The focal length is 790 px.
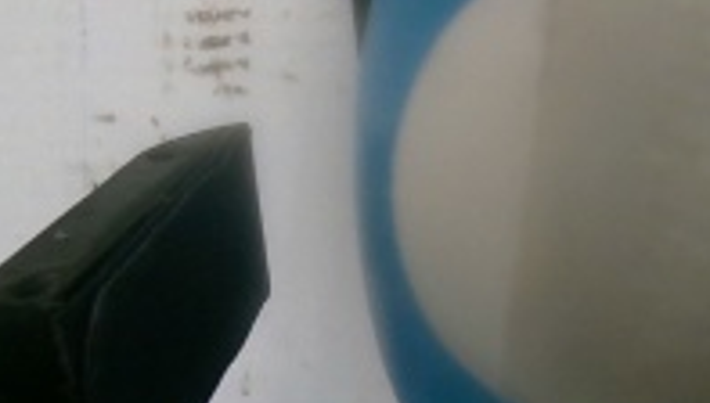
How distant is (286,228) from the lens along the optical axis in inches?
14.33

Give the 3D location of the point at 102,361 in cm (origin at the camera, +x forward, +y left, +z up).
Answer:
(8.9, 2.5, -1.6)

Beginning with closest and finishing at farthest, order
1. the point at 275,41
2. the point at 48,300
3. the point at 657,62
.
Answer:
the point at 657,62 → the point at 48,300 → the point at 275,41

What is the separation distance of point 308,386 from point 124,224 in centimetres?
28.9

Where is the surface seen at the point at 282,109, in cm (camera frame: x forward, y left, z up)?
(35.6, 3.0, 4.1)

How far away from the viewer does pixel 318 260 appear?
1.190 feet

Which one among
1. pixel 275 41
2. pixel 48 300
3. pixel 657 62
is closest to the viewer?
pixel 657 62

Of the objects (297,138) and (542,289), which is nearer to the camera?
(542,289)

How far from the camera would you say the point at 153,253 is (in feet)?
0.319

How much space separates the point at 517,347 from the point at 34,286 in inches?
1.96

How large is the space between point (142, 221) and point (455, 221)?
46 mm

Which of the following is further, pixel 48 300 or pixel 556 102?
pixel 48 300

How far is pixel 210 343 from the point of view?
0.115 meters

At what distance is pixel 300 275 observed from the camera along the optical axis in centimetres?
36.6

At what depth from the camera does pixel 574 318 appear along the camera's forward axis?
6.4cm

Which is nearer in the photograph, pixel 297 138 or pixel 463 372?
pixel 463 372

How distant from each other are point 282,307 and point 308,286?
0.016m

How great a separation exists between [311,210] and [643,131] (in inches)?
11.91

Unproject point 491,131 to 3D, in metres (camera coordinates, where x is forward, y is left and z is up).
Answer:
(0.064, -0.011, 0.006)

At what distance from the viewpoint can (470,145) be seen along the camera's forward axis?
64 mm

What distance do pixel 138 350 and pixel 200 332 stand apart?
0.016 meters

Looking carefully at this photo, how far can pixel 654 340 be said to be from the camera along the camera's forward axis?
0.063m

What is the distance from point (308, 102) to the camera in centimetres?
35.2
